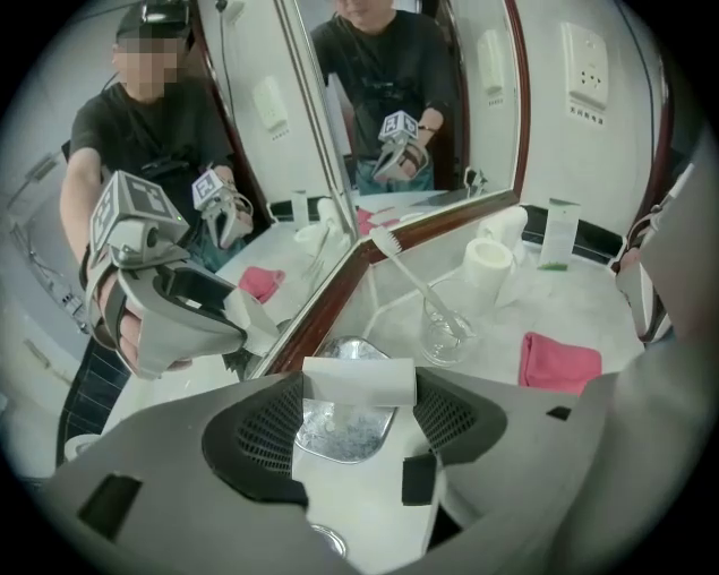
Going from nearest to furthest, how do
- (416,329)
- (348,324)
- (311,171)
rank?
(348,324) < (416,329) < (311,171)

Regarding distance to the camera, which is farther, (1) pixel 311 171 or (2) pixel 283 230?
(2) pixel 283 230

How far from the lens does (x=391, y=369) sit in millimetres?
87

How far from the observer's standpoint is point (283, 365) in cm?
12.1

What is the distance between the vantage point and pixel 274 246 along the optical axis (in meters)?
0.525

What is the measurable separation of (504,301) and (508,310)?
3.2cm

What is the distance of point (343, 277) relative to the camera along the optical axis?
0.172 m

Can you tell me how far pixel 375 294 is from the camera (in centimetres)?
25.5

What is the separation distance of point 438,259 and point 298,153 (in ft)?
1.639

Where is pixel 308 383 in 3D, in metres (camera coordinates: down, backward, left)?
(0.055, -0.088, 0.029)

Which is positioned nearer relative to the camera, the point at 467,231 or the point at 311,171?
the point at 467,231

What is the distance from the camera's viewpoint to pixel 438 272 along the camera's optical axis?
282 mm

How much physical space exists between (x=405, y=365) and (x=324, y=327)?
0.089 meters

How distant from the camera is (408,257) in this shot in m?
0.230

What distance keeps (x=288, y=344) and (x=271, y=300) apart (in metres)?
0.252

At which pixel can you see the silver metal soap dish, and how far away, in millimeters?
(336, 435), 110 millimeters

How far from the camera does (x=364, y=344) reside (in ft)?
0.529

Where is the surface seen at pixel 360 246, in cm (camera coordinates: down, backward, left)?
(-4.7, -18.9, -0.1)
